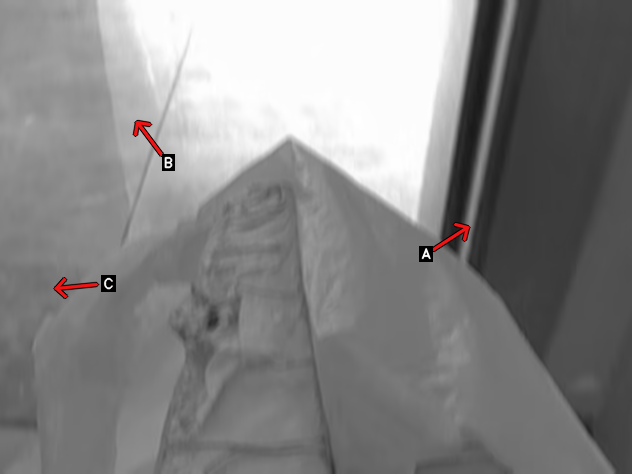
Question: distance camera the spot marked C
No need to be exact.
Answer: Approximately 3 ft.

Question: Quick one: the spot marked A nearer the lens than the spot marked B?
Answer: Yes.

